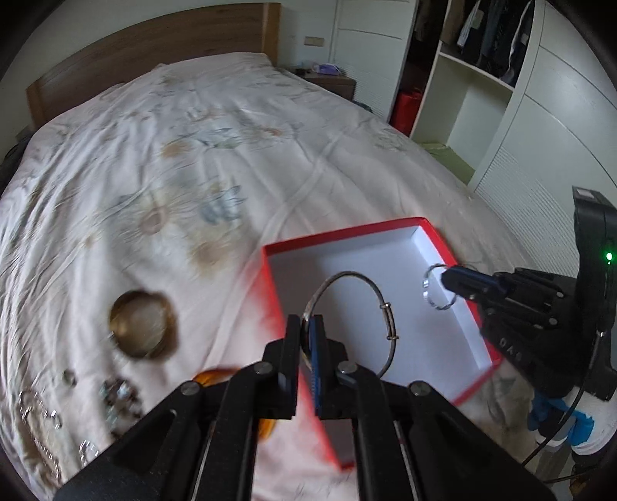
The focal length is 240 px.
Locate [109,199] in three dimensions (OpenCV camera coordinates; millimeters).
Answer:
(-333, -101, 291)

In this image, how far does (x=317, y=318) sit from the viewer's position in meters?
0.113

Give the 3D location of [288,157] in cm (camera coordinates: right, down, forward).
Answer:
(-2.8, -16.6, 36.3)

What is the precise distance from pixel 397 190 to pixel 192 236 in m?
0.296

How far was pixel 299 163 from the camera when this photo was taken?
0.354m

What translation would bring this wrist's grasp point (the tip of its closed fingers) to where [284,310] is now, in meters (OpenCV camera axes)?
(-0.020, 0.014, 0.094)

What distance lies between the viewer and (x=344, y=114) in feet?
1.701

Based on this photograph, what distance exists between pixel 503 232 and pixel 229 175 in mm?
475

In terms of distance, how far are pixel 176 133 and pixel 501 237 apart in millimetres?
691

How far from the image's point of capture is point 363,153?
386 millimetres

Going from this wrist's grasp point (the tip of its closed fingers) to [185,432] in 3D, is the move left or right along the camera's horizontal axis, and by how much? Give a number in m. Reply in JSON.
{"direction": "left", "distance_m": 0.033}

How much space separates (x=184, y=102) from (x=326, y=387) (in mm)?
871

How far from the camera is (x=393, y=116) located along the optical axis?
1.327 meters

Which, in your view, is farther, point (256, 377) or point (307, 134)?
point (307, 134)

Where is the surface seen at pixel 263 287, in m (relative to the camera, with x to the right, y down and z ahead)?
(-0.041, 0.028, 0.228)

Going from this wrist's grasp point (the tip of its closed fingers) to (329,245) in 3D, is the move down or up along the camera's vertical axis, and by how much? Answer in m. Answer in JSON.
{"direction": "up", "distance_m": 0.050}

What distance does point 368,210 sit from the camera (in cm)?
30.7

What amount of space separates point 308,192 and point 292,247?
117 mm

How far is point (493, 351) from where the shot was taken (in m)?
0.188

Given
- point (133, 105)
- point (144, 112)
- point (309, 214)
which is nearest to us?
point (309, 214)

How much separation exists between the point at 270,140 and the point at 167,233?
0.861 feet

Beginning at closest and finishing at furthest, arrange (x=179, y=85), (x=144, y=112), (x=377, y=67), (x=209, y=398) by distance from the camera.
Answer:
(x=209, y=398)
(x=144, y=112)
(x=179, y=85)
(x=377, y=67)

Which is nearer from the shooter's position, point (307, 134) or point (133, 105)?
point (307, 134)

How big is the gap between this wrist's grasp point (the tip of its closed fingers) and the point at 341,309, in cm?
11.0

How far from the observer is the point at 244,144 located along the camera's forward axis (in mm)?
392

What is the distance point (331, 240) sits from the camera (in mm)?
245

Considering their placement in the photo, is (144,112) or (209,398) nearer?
(209,398)
